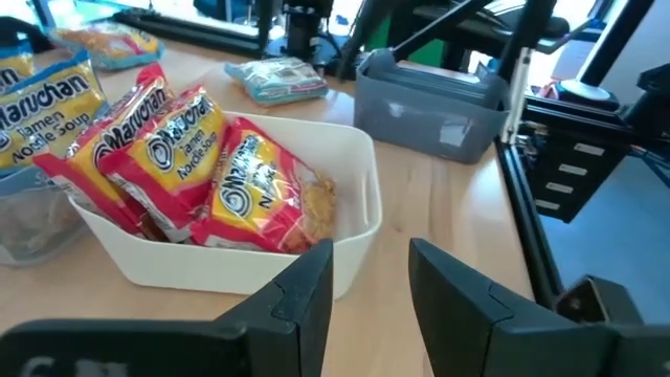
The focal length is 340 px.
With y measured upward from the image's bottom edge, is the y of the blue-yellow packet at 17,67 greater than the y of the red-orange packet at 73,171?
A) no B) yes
B) yes
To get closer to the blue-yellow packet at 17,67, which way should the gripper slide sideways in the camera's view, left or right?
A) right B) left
B) left
